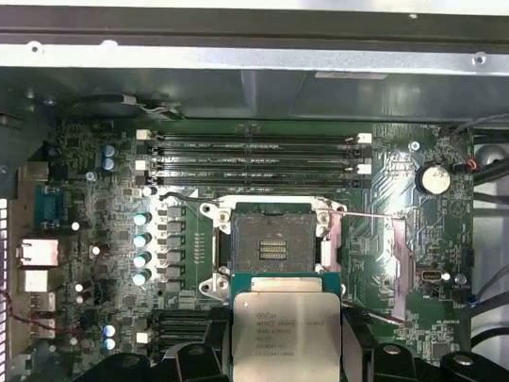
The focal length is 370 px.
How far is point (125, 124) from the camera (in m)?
0.264
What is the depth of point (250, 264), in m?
0.261
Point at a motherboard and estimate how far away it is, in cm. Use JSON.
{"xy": [158, 208], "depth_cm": 26.4}
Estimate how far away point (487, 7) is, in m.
0.288
